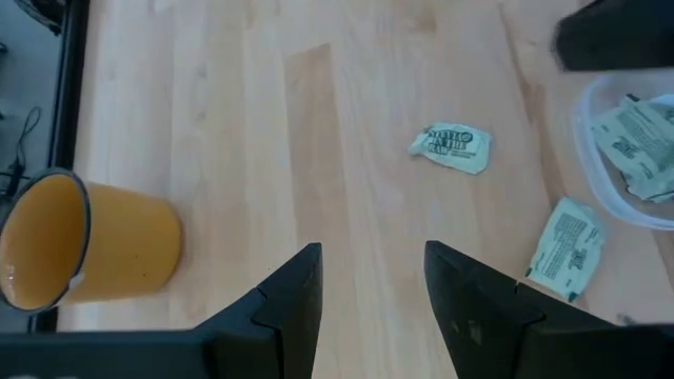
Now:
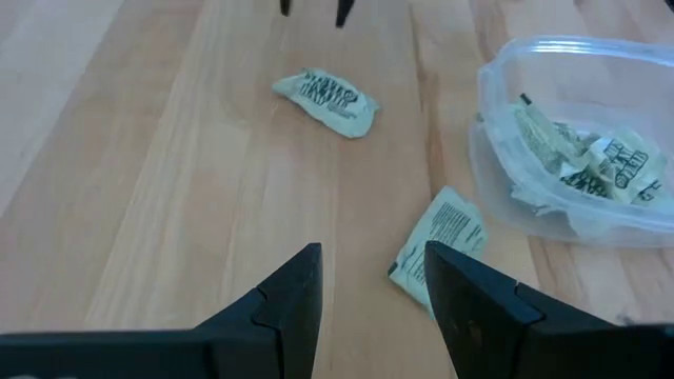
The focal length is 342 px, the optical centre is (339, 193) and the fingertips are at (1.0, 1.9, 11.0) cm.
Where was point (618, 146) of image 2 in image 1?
out of view
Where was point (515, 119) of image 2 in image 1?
[620, 121]
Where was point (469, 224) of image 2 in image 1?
[586, 228]
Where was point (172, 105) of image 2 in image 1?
[349, 183]
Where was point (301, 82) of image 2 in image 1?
[427, 141]
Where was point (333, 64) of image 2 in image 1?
[446, 108]
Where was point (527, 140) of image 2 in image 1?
[637, 138]
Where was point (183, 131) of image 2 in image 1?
[362, 200]
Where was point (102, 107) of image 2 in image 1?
[312, 197]
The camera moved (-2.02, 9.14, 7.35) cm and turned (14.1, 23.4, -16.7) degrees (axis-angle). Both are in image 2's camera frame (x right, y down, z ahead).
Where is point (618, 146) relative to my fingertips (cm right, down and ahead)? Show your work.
In image 1: out of view, so can't triangulate
Estimated depth: about 18.1 cm
Right of the camera: about 15.0 cm
Down from the camera: about -2.5 cm
Offset = (right, down, depth) - fingertips = (15.0, -2.5, 18.1) - (1.0, 1.9, 11.0) = (14.0, -4.4, 7.1) cm
Is that point where the fingertips would close? no
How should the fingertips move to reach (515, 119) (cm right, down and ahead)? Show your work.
In image 1: (620, 121)
Lens distortion: small
Without the rotation = (620, 121) rotated by (-14.1, -23.4, 16.7) degrees = (435, 261)
Shift in y = 261 - 119 = 142 px
Pixels from centre = 261 - 193 = 68 px
Depth = (focal length * move down - pixels from centre * move ahead) / shift = (342 * 9.14 - 68 * 7.35) / 142 = (3125.88 - 499.8) / 142 = 2626.08 / 142 = 18.5 cm
Right of the camera = (x - centre x) * depth / focal length = (515 - 339) * 18.5 / 342 = 9.5 cm
Down from the camera = (y - centre y) * depth / focal length = (119 - 193) * 18.5 / 342 = -4.0 cm
Offset = (right, down, depth) - fingertips = (9.5, -4.0, 18.5) - (1.0, 1.9, 11.0) = (8.5, -5.9, 7.5) cm
Is that point where the fingertips would close? no
